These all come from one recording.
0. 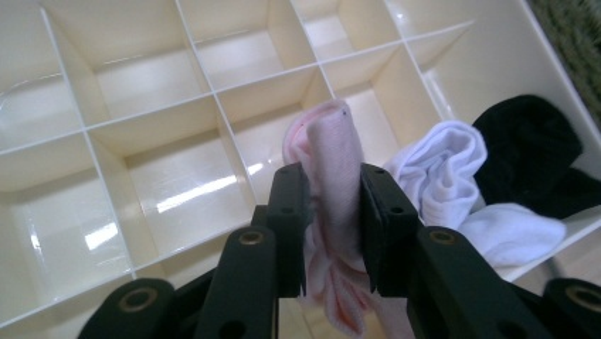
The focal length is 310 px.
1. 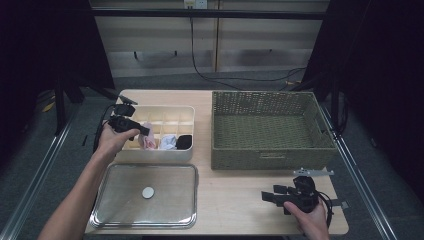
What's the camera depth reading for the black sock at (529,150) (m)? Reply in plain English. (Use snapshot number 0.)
Depth: 0.164 metres.

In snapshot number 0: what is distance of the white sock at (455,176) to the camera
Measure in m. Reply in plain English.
I'd say 0.138 metres.

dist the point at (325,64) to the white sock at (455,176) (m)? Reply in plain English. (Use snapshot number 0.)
Looks like 0.086 metres.

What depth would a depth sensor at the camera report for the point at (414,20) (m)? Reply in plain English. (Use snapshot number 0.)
Roughly 0.232 metres.

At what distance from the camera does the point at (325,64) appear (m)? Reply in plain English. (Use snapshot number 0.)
I'd estimate 0.165 metres.

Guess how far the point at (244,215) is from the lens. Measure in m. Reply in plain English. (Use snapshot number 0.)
About 0.182 metres from the camera.

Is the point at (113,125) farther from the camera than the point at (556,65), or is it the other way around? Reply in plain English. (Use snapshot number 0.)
It's the point at (556,65).

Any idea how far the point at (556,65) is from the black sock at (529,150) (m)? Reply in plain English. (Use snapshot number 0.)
approx 0.048 metres

